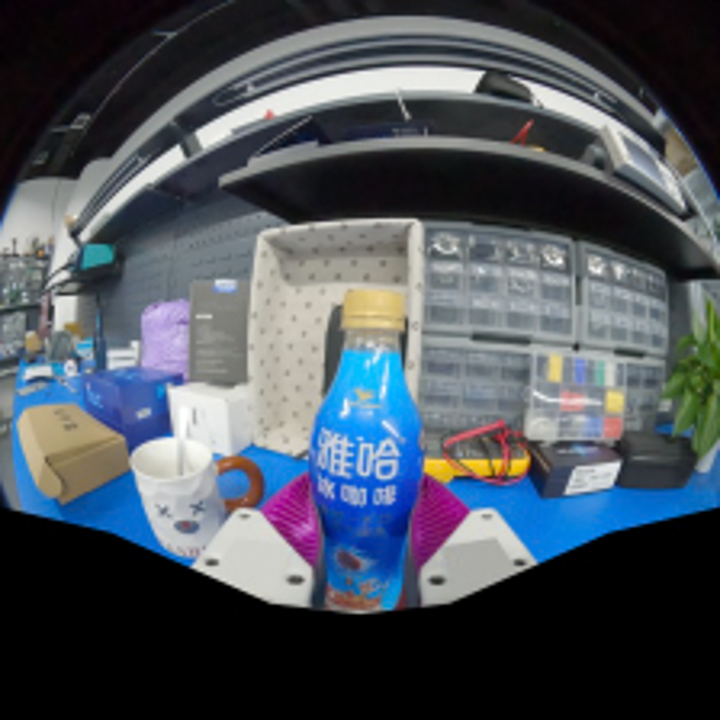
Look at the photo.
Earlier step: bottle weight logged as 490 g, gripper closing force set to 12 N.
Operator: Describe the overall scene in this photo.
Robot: A gripper with purple ribbed fingers holds a blue bottle over a workbench with a blue surface. Around it are a white mug with a brown handle, several boxes, a yellow device with red leads and a green plant. Clear-fronted storage drawers and dark shelves fill the background.
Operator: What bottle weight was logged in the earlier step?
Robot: The bottle weight was logged as 490 g.
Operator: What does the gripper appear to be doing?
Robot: Gripping a bottled drink
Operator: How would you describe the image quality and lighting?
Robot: The scene is brightly lit but slightly soft, with strong fisheye distortion and black borders.
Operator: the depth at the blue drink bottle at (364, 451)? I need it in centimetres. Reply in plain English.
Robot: About 10.2 cm.
